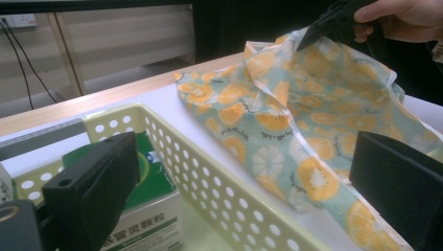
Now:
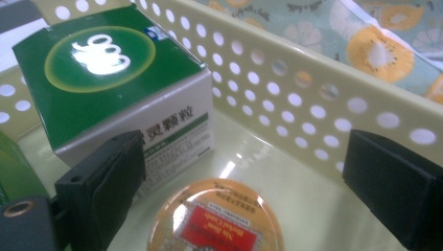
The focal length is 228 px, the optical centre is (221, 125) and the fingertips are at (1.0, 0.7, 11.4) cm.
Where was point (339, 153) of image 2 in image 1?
out of view
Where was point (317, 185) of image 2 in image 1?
out of view
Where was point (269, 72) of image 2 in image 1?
[224, 193]
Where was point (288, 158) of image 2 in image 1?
out of view
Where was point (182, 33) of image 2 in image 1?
[174, 151]
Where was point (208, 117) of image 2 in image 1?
[177, 220]
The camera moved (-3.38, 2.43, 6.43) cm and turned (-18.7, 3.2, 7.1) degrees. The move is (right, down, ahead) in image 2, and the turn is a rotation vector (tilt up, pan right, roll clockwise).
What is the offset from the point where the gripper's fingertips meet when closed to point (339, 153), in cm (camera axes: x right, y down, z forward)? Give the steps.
In image 1: out of view, so can't triangulate
Depth ≈ 13.8 cm
Right of the camera = (x - centre x) * depth / focal length = (339 - 221) * 13.8 / 228 = 7.1 cm
Down from the camera = (y - centre y) * depth / focal length = (153 - 125) * 13.8 / 228 = 1.7 cm
From the fingertips = (right, down, depth) - fingertips = (7.1, 1.7, 13.8) - (1.0, 0.7, 11.4) = (6.1, 1.0, 2.4) cm
Between the fingers? no
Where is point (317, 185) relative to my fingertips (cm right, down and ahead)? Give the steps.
In image 1: out of view, so can't triangulate
Depth ≈ 15.8 cm
Right of the camera = (x - centre x) * depth / focal length = (317 - 221) * 15.8 / 228 = 6.7 cm
Down from the camera = (y - centre y) * depth / focal length = (185 - 125) * 15.8 / 228 = 4.2 cm
From the fingertips = (right, down, depth) - fingertips = (6.7, 4.2, 15.8) - (1.0, 0.7, 11.4) = (5.7, 3.5, 4.4) cm
Between the fingers? no
